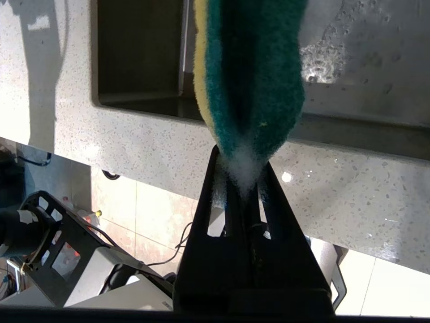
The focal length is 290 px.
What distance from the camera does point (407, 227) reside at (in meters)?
0.268

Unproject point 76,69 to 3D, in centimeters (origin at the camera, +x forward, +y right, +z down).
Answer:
(45.1, -21.7, -14.5)

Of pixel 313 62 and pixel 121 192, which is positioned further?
pixel 121 192

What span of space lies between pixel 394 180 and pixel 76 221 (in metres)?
0.523

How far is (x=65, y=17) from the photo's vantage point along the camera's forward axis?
0.448 meters

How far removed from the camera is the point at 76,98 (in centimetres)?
46.0

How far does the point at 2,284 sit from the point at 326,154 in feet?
11.530

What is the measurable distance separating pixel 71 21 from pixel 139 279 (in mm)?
426

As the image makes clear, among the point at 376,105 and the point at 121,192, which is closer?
the point at 376,105

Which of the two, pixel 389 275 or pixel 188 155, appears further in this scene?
pixel 389 275

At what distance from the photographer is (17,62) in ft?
1.733

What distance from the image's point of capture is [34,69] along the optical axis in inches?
19.92

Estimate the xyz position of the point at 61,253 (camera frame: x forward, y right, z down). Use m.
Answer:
(0.545, -0.293, 0.176)

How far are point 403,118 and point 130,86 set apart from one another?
1.380ft

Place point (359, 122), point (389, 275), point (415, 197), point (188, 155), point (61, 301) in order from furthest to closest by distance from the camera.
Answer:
1. point (389, 275)
2. point (61, 301)
3. point (359, 122)
4. point (188, 155)
5. point (415, 197)

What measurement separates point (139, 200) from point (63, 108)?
122.2 centimetres

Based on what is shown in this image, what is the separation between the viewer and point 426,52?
37.8 cm

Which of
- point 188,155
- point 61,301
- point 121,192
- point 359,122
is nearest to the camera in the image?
point 188,155

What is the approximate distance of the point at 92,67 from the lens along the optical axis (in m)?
0.429

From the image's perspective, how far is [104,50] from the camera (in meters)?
0.435

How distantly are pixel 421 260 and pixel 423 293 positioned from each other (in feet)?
3.263

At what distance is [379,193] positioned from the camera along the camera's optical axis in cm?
27.4

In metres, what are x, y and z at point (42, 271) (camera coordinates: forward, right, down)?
(0.555, -0.336, 0.214)
